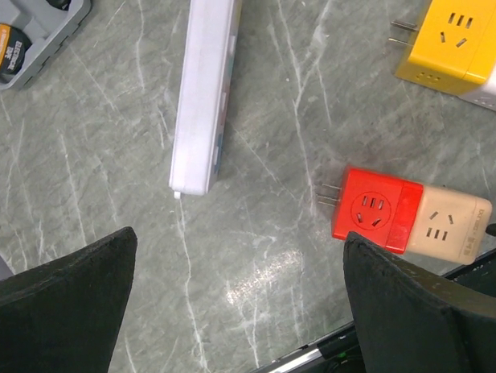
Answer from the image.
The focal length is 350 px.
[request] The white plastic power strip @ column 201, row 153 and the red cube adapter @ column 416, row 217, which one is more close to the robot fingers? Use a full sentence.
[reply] Of the white plastic power strip @ column 201, row 153 and the red cube adapter @ column 416, row 217, the one closer to the gripper's fingertips is the white plastic power strip.
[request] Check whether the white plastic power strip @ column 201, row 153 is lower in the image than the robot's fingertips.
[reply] No.
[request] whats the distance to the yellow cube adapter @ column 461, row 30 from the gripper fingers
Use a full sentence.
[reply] The Euclidean distance from the gripper fingertips to the yellow cube adapter @ column 461, row 30 is 23.3 cm.
